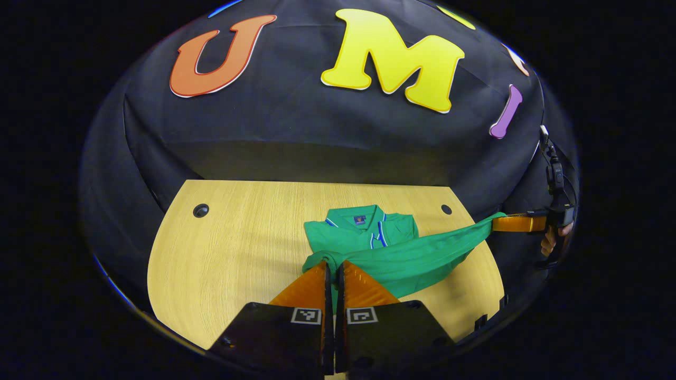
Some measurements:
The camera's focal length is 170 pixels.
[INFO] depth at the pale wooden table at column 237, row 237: 0.358 m
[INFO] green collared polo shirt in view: Y
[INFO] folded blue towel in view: N
